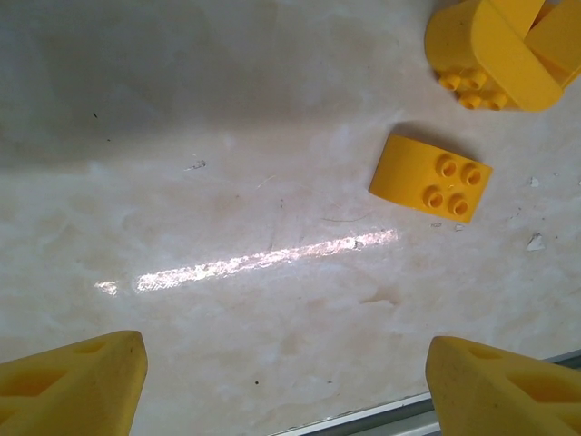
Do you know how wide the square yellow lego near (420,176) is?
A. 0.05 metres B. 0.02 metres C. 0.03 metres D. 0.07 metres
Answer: C
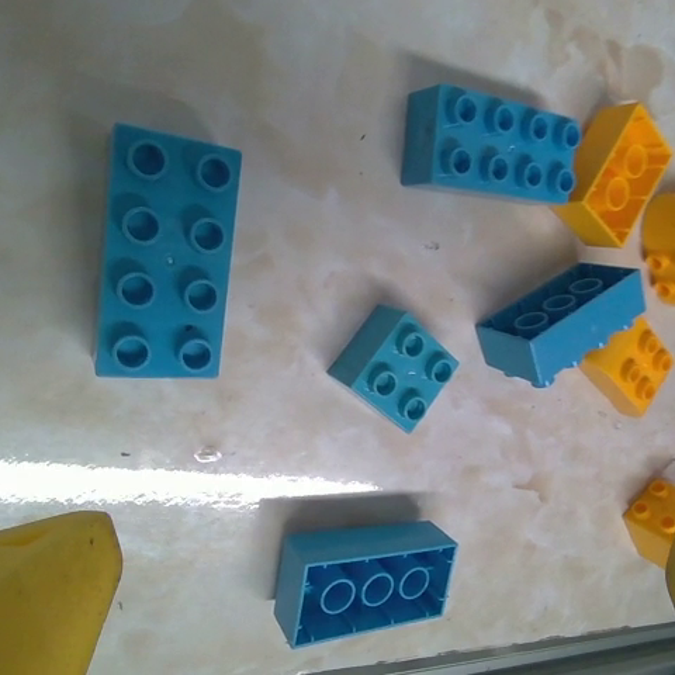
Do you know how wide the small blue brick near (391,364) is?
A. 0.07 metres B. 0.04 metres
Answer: B
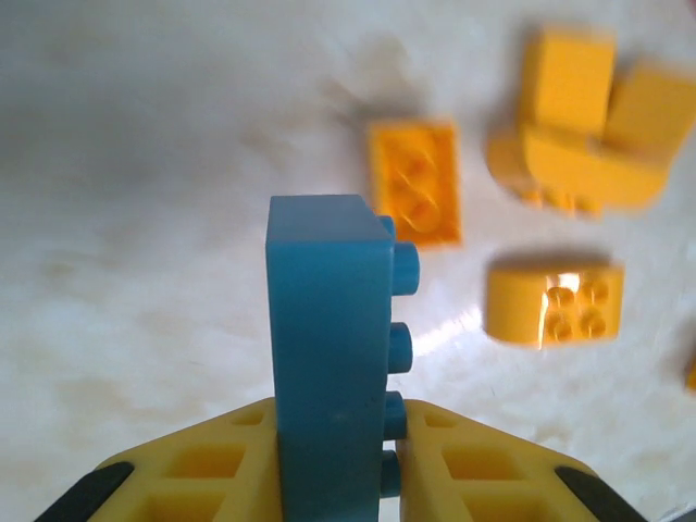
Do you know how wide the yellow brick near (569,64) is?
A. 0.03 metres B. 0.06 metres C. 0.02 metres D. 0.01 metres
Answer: A
